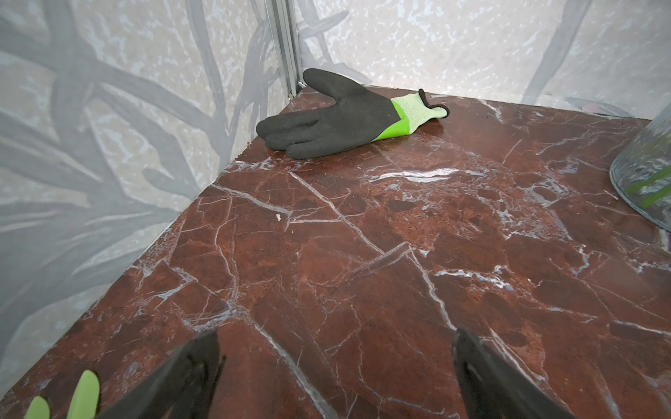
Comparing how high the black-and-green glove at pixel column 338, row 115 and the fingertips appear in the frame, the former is higher.
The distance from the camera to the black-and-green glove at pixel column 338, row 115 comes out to 31cm.
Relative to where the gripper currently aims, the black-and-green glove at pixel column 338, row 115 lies 1cm right and 5cm up.
